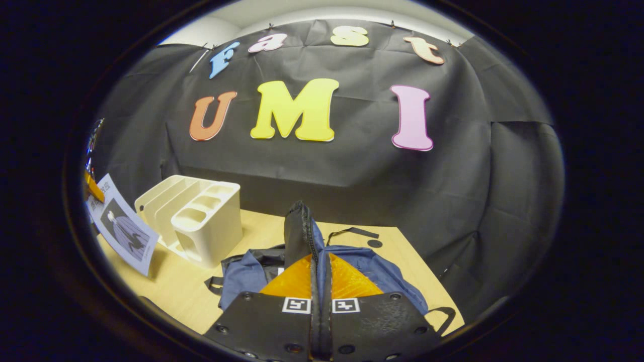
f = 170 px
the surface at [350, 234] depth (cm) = 59.6
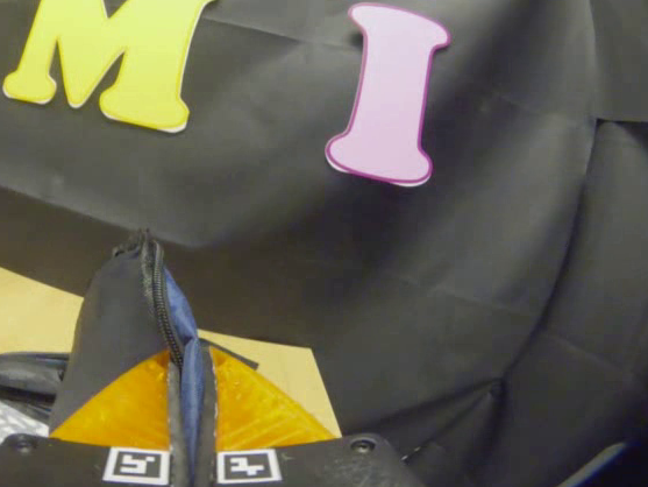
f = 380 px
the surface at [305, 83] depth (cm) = 49.9
